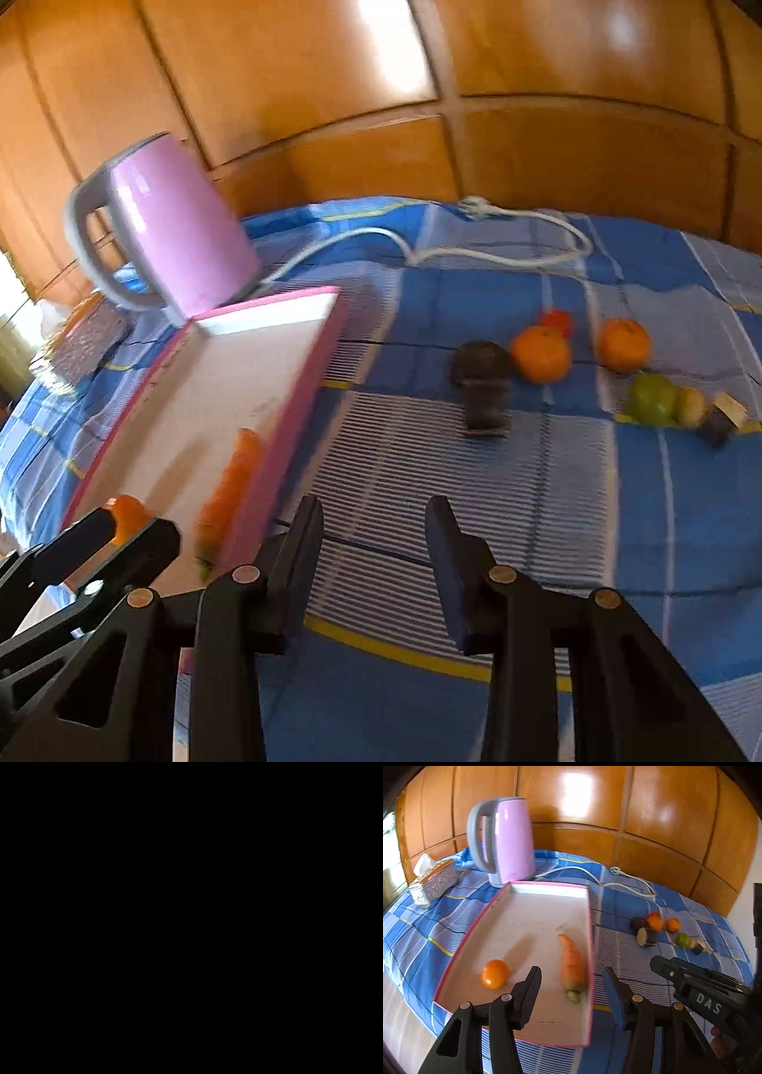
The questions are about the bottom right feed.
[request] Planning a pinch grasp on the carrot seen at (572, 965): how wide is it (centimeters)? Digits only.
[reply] 2.8
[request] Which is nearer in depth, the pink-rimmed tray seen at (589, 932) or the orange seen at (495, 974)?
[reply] orange
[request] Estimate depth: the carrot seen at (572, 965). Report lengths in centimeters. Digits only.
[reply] 16.8
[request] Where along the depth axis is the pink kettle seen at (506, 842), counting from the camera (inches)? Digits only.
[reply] 10.5
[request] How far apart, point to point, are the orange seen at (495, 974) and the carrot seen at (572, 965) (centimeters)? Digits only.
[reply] 9.4
